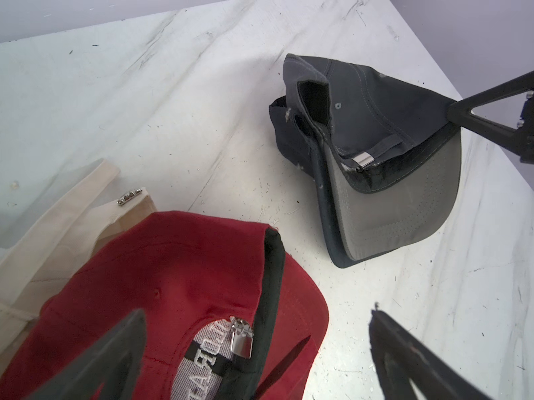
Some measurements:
Query: how far do I still have to push forward to be even with the small metal buckle located at (128, 196)
[mm] Roughly is fine. Number only.
Result: 109
Query: From the wrist cam's point of view, where is the dark grey baseball cap located at (363, 128) relative to the gripper's aim, horizontally and vertically, in mm? Roughly is fine. Number only. Count right and down as positive.
Result: (130, -34)
Query: What's the distance between the gripper's fingertips and the red cloth located at (183, 265), in mm? Roughly is fine. Number only.
Result: 97
Query: If I'm looking through this camera, how far away is the dark grey baseball cap located at (363, 128), in mm? Roughly is fine. Number only.
Result: 279
Query: what in-plane offset gets the end effector aligned with the small metal buckle located at (128, 196) in the wrist cam view
[mm] Roughly is fine. Number only. Use signs: + is right and down.
Result: (-112, -2)
